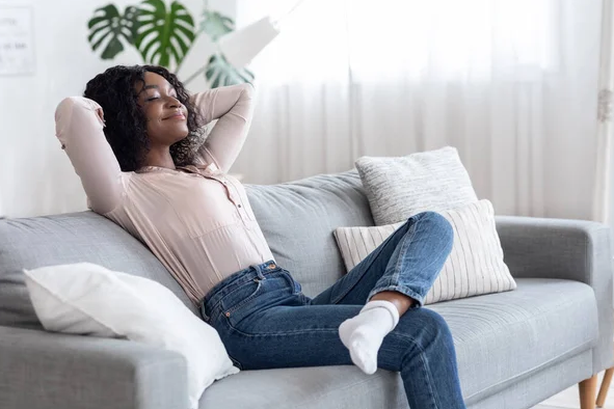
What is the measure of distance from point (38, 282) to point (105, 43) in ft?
10.7

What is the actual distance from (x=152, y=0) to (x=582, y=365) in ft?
8.38

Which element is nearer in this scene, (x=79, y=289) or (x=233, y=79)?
(x=79, y=289)

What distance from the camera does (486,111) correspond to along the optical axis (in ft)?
13.2

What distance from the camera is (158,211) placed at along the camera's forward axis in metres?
2.21

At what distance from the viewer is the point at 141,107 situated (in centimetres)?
243

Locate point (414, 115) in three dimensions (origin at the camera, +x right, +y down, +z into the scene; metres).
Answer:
(0.48, -0.40, 4.19)

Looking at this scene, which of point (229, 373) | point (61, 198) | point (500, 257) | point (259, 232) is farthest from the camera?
point (61, 198)

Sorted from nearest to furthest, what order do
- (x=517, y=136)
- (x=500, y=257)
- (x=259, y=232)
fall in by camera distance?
(x=259, y=232) → (x=500, y=257) → (x=517, y=136)

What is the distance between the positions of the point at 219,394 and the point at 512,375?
0.95m

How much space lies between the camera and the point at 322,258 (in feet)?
8.88

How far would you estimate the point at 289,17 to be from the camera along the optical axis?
4.45 m

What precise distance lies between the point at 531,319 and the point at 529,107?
5.35 feet

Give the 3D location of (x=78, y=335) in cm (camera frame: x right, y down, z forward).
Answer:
(-42, 24, 173)

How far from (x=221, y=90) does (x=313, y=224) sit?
0.48m

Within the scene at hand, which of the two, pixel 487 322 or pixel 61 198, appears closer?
pixel 487 322

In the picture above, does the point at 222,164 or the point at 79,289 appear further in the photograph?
the point at 222,164

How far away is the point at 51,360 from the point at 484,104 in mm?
2777

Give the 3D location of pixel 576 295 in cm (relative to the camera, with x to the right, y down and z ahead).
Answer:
(79, 27, 277)

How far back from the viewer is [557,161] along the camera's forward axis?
3.91 meters

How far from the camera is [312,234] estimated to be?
8.91ft

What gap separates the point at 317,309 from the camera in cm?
209

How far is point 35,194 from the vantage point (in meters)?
4.59
